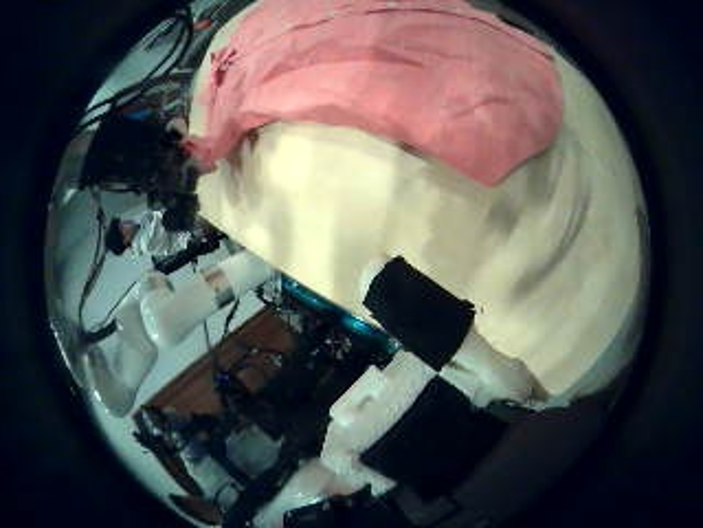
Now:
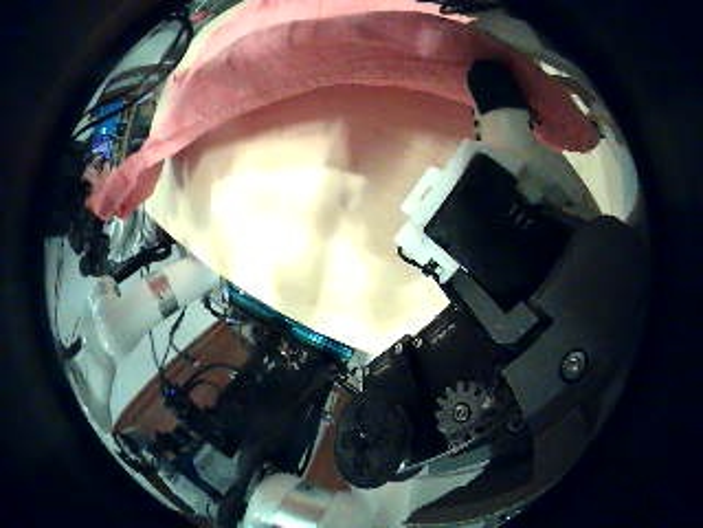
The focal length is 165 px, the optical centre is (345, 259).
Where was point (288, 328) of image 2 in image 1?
[338, 319]
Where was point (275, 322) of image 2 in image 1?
[326, 312]
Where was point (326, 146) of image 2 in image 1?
[386, 147]
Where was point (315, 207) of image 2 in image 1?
[377, 206]
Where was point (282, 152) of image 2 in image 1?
[341, 153]
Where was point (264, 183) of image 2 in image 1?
[324, 183]
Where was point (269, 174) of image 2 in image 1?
[328, 175]
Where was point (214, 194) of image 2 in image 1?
[269, 193]
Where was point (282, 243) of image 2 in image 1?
[342, 239]
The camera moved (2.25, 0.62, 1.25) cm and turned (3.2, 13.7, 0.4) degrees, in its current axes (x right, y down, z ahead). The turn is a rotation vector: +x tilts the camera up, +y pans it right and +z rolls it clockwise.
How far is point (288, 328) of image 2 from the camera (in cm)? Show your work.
In image 1: (338, 319)
Lens distortion: small
Without the rotation = (338, 319) rotated by (-3.2, -13.7, -0.4) degrees = (297, 333)
Disparity in x = 297 - 288 = 9 px, too small to triangulate
Estimated depth ≈ 32.4 cm
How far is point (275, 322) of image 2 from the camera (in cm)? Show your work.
In image 1: (326, 312)
Lens distortion: small
Without the rotation = (326, 312) rotated by (-3.2, -13.7, -0.4) degrees = (284, 326)
Disparity in x = 284 - 275 = 9 px, too small to triangulate
Estimated depth ≈ 33.0 cm
